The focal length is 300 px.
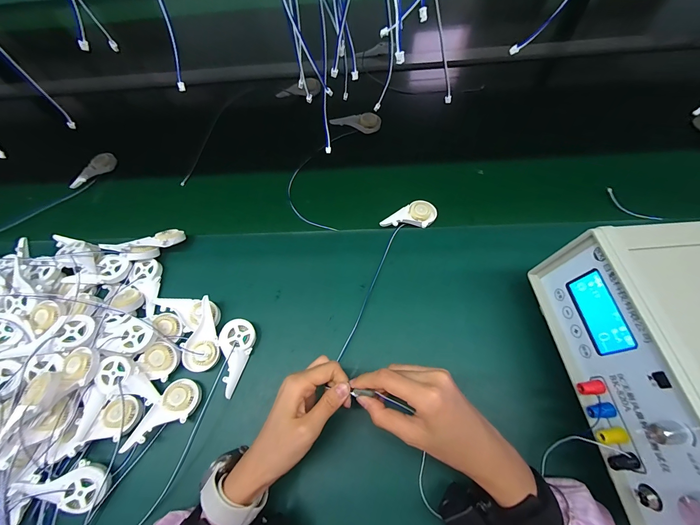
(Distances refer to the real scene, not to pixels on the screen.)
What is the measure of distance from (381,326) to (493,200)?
0.893 feet

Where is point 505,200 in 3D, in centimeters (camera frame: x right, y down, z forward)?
(24.4, -9.7, 47.3)

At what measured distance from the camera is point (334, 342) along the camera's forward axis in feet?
1.309

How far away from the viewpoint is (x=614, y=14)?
3.060ft

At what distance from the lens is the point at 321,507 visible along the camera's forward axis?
1.062 ft

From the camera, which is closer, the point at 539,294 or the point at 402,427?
the point at 402,427

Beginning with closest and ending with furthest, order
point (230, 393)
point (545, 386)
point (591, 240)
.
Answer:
point (591, 240), point (545, 386), point (230, 393)

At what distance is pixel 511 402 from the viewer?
35.5cm

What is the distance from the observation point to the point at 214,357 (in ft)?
1.288

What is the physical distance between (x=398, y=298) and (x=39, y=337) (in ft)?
1.519

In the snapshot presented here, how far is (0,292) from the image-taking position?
407mm

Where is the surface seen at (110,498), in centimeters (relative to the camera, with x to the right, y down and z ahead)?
(-27.3, 26.9, 34.3)

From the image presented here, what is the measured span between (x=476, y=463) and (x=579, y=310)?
185 millimetres

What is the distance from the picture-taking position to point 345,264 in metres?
0.449

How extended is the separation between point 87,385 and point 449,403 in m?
0.416

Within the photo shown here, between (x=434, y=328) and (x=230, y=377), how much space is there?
10.69 inches

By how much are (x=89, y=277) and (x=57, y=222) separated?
0.223 m

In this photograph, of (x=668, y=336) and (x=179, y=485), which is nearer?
(x=668, y=336)

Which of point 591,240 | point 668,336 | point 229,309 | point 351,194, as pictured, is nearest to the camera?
point 668,336

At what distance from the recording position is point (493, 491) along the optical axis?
254mm

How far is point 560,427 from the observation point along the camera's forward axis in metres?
0.323

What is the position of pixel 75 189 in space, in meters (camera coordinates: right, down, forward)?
(-0.506, -0.133, 0.554)

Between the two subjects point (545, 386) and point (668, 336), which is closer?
point (668, 336)
